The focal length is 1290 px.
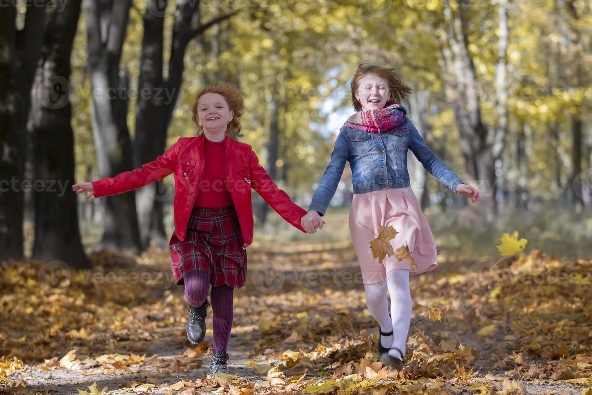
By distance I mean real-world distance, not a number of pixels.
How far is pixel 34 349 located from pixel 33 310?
3.47 metres

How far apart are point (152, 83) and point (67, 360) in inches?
688

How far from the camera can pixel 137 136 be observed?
89.7 ft

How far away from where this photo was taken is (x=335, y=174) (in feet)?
28.3

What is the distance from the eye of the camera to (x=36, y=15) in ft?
54.4

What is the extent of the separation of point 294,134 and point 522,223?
37.1 meters

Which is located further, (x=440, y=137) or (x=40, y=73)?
(x=440, y=137)

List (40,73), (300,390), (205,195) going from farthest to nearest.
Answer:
(40,73)
(205,195)
(300,390)

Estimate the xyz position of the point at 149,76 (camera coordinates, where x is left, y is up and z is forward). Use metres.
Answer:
(3.04, 2.51, 26.77)

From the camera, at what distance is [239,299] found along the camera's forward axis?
58.5 feet

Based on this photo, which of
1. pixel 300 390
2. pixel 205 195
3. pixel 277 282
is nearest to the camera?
pixel 300 390

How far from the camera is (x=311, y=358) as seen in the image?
967 cm

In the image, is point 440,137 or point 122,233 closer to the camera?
point 122,233

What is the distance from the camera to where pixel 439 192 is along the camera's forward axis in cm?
6987

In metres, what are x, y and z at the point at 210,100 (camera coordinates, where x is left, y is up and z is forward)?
(0.58, 0.66, 8.84)

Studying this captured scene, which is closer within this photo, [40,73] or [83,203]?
[40,73]

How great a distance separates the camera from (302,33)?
1463 inches

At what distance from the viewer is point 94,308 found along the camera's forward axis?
15141 mm

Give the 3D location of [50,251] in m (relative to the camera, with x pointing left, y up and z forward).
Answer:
(3.29, -0.72, 17.25)

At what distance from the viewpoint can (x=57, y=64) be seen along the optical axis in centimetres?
1819

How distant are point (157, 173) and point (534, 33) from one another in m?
36.4

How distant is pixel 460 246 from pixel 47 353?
60.1ft

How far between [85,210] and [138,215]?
46.7 m
